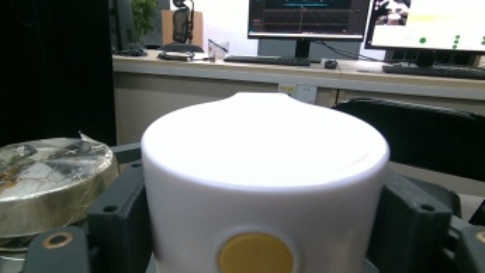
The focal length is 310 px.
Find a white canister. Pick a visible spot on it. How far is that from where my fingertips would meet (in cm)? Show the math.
Where the fingertips would meet: at (249, 177), depth: about 11.2 cm
White canister: at (264, 163), depth: about 6.5 cm
Ahead = object depth - fingertip depth = 6.5 - 11.2 = -4.7 cm
Right of the fingertips: about -0.1 cm
Down from the fingertips: about -0.6 cm
Straight-line distance = sqrt(ahead^2 + right^2 + down^2) = sqrt((-4.7)^2 + (-0.1)^2 + (-0.6)^2) = 4.7 cm
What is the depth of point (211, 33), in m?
2.87
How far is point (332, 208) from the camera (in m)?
0.06
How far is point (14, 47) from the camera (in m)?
1.29
